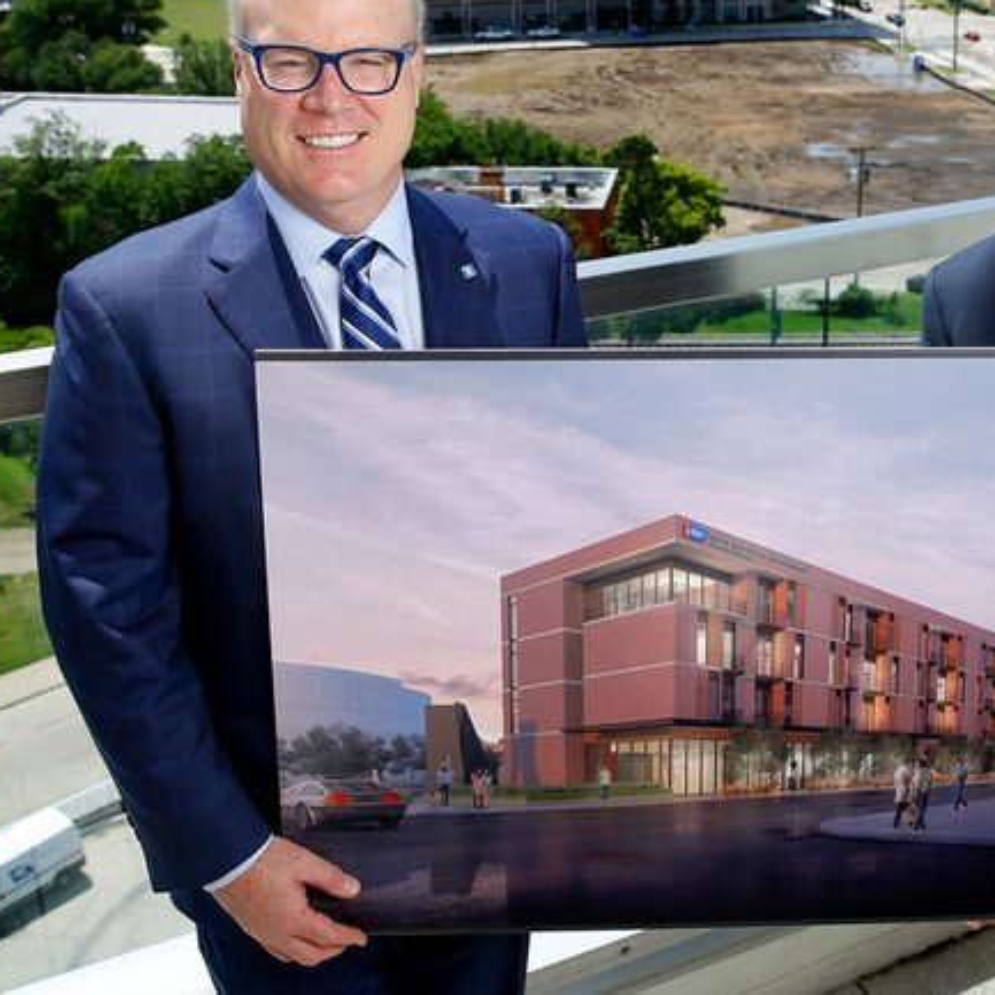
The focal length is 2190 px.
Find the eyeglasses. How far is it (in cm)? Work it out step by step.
Location: (343, 65)
Opposite edges: (235, 42), (400, 67)
Size in pixels = √((400 - 235)² + (67 - 42)²) = 167 px
Real size ≈ 13.4 cm
Distance from the camera = focal length × real size / size in pixels = 2190 × 13.4 / 167 = 175.7 cm
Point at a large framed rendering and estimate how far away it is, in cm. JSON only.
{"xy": [734, 633], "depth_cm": 172.3}
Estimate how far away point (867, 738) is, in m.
1.75
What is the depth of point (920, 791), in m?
1.75
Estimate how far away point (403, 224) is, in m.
1.84
